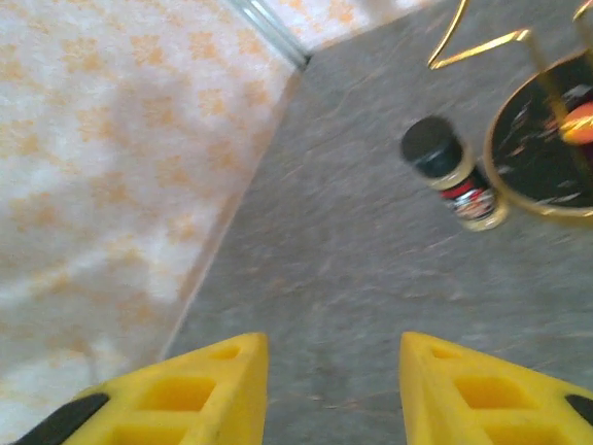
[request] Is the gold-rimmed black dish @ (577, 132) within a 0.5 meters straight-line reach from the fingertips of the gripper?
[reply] Yes
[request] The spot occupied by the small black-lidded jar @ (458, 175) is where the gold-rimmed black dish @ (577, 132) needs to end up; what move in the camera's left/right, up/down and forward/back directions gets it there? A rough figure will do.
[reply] Left by 0.09 meters, down by 0.03 meters, back by 0.01 meters
